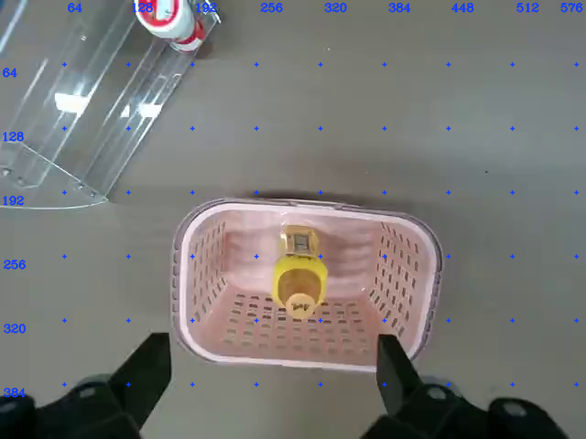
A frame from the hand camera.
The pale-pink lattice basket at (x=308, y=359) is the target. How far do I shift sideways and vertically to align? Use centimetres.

Right by 2.0 cm, down by 14.8 cm

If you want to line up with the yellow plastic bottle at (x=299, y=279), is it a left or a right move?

Right

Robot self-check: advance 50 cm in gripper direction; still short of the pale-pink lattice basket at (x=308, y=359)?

No

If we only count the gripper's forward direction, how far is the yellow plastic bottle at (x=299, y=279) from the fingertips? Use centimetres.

21.6 cm

